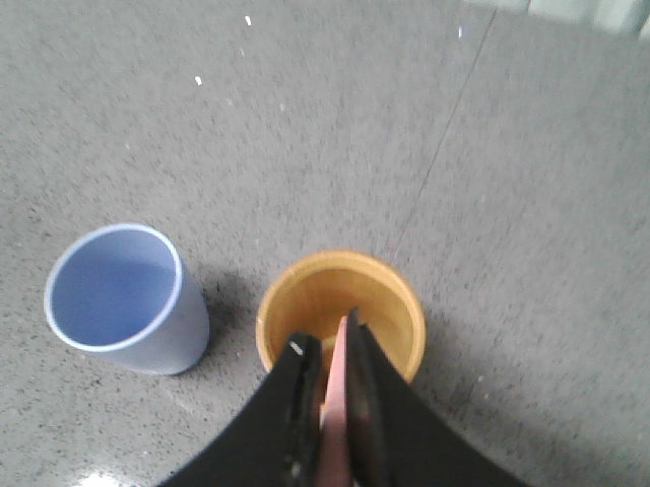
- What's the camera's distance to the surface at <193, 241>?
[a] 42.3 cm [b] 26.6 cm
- a
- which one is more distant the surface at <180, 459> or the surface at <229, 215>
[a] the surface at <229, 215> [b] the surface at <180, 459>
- a
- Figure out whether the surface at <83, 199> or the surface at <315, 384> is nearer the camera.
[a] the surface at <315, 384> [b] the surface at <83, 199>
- a
